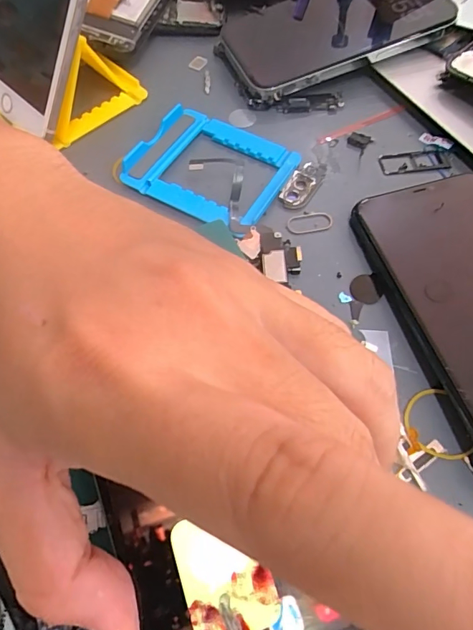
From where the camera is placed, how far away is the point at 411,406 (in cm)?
18.8

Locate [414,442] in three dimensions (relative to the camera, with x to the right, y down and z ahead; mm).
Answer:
(74, 53, 179)

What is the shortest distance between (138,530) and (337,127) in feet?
0.802

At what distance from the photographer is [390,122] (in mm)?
267

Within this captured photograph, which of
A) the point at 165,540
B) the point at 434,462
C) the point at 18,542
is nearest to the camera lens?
the point at 18,542

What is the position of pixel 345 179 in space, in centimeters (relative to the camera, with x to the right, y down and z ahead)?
(6.3, -7.8, 25.0)

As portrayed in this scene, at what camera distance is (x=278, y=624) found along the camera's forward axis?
0.422 feet

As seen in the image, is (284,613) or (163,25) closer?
(284,613)

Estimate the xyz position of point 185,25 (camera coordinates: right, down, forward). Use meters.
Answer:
(-0.036, -0.205, 0.306)

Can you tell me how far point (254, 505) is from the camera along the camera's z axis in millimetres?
59

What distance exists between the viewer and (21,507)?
11.3 centimetres

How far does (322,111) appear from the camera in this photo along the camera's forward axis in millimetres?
273

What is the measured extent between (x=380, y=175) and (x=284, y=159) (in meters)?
0.056

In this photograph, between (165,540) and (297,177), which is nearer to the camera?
(165,540)

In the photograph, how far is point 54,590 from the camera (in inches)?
4.47

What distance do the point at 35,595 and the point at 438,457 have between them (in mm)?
152

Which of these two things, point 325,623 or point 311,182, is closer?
point 325,623

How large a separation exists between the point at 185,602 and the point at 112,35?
1.016 feet

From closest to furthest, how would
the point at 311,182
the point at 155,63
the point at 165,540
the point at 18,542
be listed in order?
the point at 18,542
the point at 165,540
the point at 311,182
the point at 155,63

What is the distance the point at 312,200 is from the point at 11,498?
196mm

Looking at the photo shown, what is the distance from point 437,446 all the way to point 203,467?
15.0 cm

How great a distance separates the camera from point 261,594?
132mm

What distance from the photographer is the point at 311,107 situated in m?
0.276
